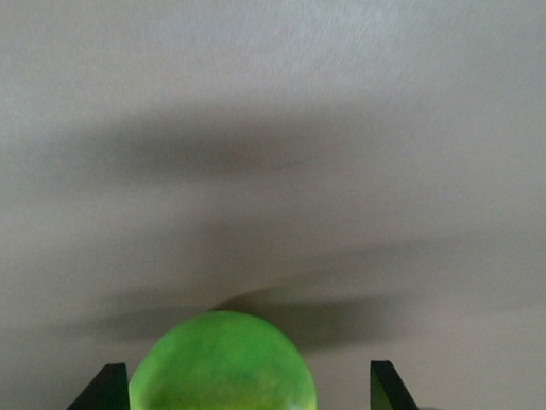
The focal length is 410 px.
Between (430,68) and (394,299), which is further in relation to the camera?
(394,299)

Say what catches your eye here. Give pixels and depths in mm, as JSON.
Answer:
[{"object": "apple", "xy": [223, 394], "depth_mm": 154}]

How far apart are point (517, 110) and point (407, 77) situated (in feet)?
0.162

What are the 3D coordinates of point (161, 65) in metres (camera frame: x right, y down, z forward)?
(-0.046, -0.057, 0.171)

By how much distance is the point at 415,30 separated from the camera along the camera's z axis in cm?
16.4

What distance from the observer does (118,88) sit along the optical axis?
17.4cm

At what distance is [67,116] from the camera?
17.8 cm

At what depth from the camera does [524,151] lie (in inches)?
6.92

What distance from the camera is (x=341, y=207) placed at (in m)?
0.186

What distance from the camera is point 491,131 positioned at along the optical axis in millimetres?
174

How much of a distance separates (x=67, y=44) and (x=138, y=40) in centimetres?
3.0

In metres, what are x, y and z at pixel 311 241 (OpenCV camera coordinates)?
(0.018, 0.017, 0.191)

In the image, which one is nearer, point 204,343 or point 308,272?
point 204,343

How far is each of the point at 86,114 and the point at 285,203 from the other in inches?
3.70

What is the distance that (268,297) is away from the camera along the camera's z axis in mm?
201

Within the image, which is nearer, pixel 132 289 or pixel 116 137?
pixel 116 137

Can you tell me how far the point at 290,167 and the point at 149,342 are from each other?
11.7cm

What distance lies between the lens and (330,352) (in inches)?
8.22
